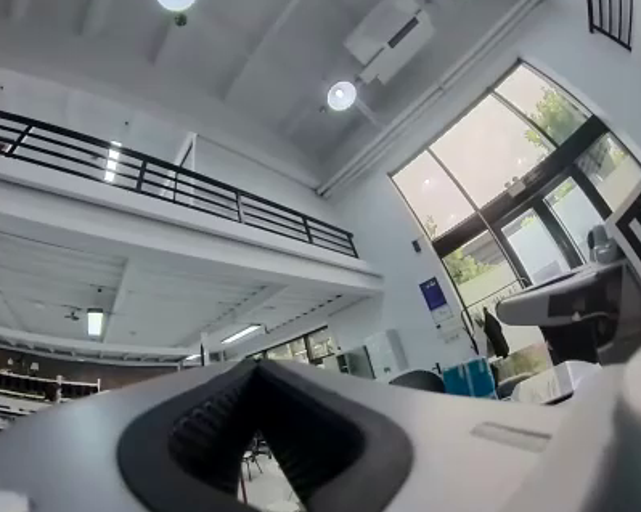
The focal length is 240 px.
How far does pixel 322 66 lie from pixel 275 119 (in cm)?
146.7

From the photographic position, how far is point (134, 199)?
1.641 m

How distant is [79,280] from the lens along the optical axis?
2.043m

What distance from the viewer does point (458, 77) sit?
3944mm

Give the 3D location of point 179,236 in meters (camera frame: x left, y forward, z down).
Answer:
(1.274, 1.946, -0.172)

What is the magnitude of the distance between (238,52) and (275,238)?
12.346 ft

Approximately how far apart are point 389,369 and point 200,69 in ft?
20.651

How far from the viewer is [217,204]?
2.771 meters

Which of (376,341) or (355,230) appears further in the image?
(355,230)

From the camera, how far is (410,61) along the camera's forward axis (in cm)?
447.5

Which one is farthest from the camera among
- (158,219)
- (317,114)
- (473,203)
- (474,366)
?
(317,114)

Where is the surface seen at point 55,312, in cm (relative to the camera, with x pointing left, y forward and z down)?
(405.7, 234.4, 98.1)

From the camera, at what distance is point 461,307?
371.4 centimetres

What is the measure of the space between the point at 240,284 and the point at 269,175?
2249mm

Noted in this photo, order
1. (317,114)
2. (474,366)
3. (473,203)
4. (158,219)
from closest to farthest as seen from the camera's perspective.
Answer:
(158,219) < (474,366) < (473,203) < (317,114)

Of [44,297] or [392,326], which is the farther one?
[392,326]

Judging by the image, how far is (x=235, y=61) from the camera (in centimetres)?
361.9

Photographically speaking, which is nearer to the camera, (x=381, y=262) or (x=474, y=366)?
(x=474, y=366)

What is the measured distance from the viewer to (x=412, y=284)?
4263 mm

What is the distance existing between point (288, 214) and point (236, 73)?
302.5 cm

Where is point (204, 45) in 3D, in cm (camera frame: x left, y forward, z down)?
(186.9, 315.4, -385.0)

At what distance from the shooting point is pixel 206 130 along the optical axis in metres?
3.386

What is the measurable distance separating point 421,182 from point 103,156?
5.158 meters
